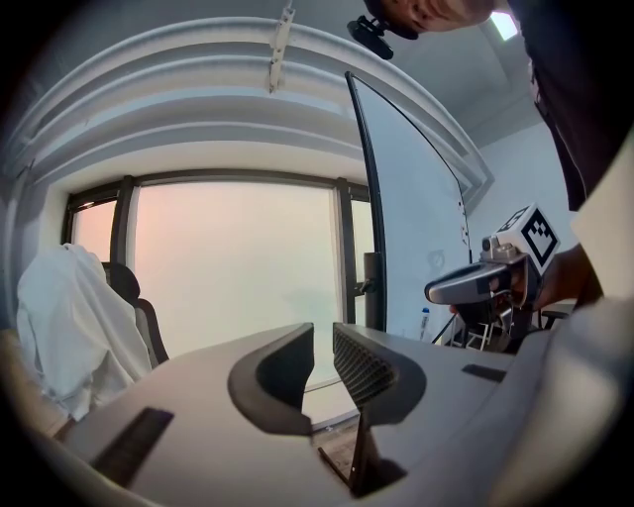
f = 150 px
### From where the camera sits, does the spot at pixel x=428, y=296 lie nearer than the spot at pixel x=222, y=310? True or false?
true

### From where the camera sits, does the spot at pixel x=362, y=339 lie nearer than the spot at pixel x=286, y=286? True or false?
true

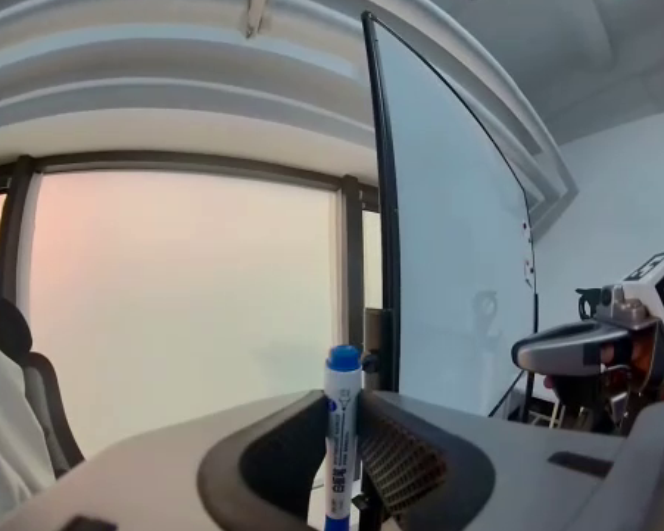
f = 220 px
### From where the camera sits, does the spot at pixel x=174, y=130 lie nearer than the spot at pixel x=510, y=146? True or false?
true

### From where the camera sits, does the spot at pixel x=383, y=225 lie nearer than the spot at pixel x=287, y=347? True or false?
true

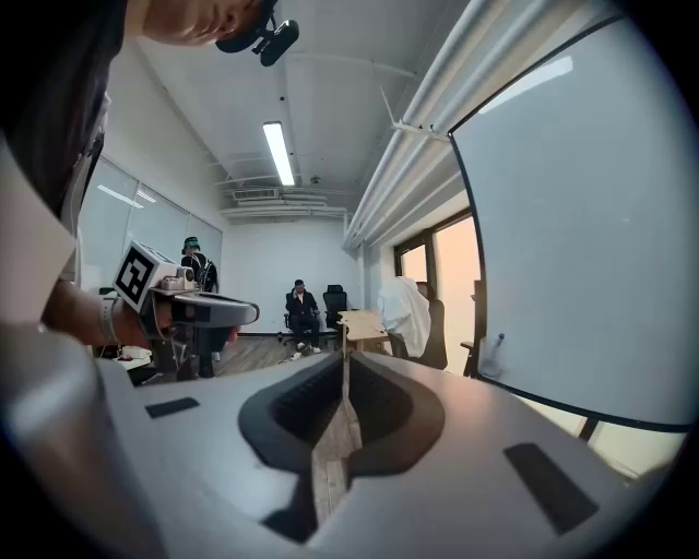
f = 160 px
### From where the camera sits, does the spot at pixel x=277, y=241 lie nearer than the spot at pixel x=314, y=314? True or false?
false

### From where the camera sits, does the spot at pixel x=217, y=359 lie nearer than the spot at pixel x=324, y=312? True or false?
true

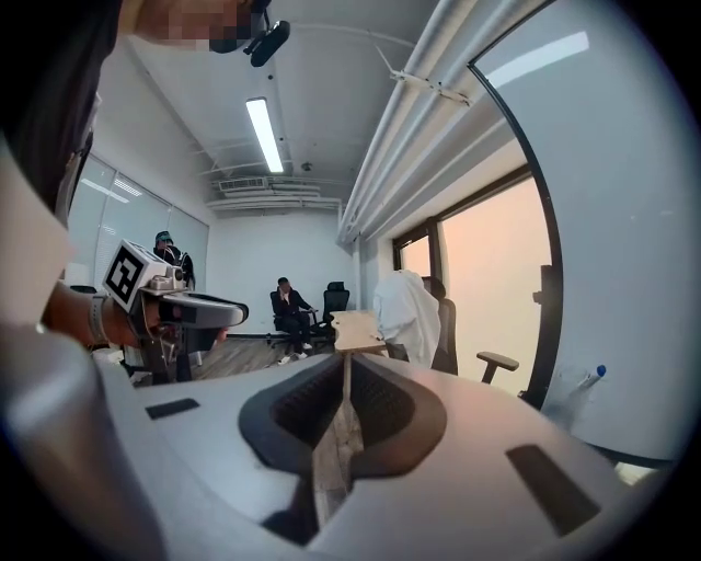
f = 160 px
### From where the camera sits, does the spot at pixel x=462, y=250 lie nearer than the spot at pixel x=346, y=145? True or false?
true

